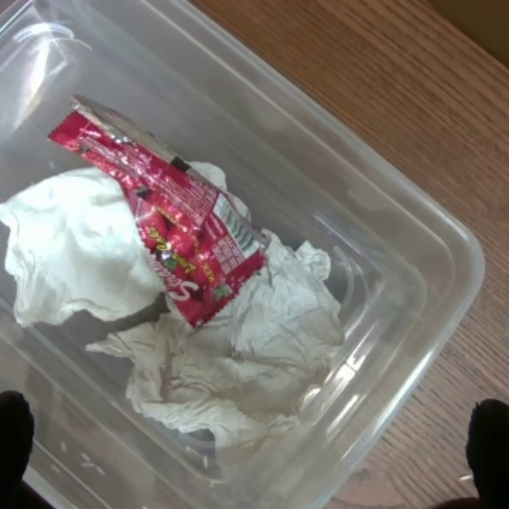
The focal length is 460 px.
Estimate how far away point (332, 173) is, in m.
0.280
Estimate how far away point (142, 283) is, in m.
0.265
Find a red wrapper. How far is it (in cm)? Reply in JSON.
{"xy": [204, 245], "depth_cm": 24.8}
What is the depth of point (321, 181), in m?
0.285
